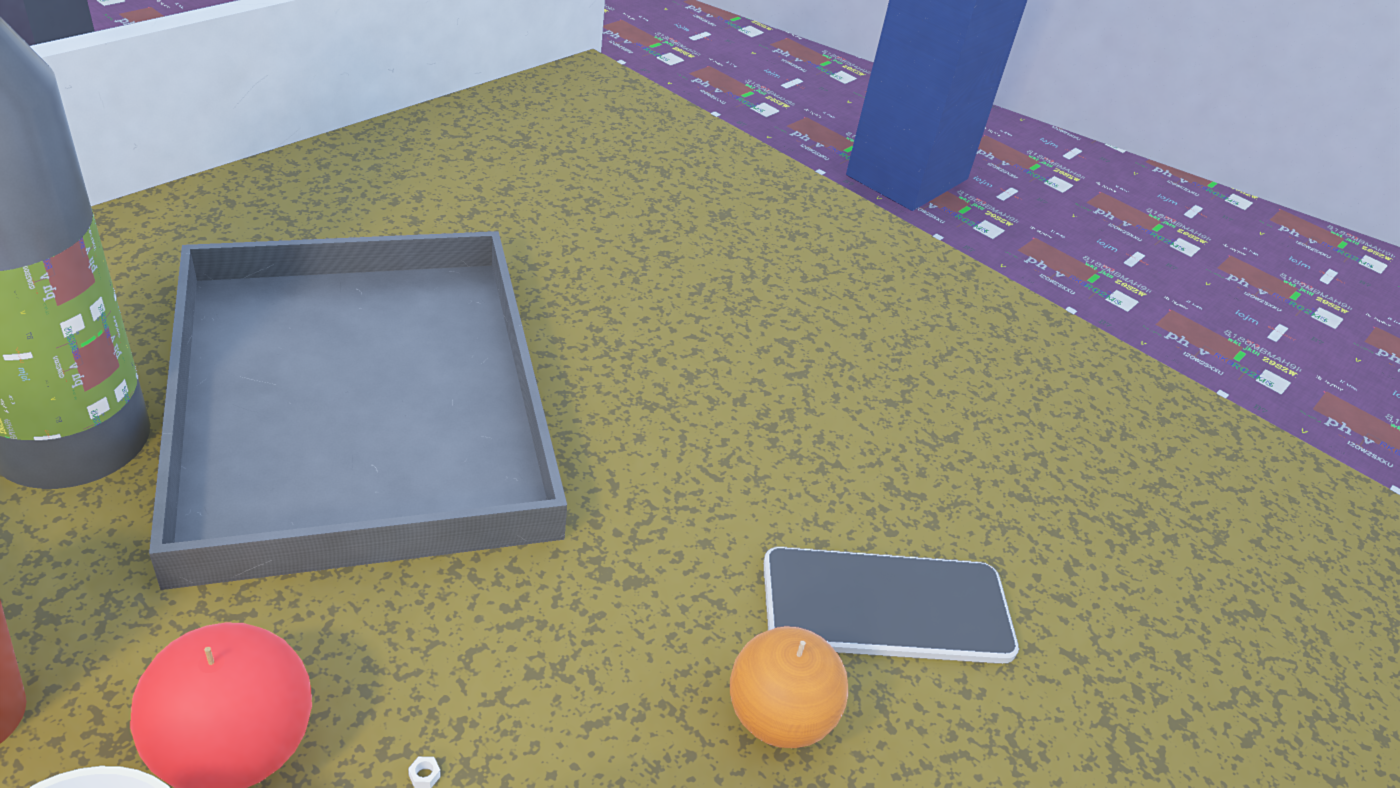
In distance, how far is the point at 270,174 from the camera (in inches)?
36.08

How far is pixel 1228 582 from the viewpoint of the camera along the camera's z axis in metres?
0.710

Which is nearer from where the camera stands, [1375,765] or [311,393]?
[1375,765]

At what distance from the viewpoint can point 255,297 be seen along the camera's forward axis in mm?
791

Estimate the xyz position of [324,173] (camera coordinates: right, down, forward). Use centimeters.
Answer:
(-31.8, -18.7, 92.8)

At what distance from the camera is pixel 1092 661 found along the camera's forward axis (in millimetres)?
647

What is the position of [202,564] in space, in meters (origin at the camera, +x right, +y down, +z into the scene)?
(-0.270, 0.093, 0.596)

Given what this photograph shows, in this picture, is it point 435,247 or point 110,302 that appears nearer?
point 110,302

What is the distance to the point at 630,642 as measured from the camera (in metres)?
0.615

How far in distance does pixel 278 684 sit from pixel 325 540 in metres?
0.122

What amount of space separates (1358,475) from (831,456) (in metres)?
0.400

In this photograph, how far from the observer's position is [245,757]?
486mm

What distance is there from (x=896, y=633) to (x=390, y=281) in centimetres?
45.4

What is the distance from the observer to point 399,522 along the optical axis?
0.617 meters

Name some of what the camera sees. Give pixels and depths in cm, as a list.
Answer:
- phone (891,604): 64.9 cm
- nut (422,765): 54.1 cm

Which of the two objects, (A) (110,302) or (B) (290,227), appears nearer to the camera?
(A) (110,302)

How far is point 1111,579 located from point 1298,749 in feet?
0.450

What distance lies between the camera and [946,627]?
64.1cm
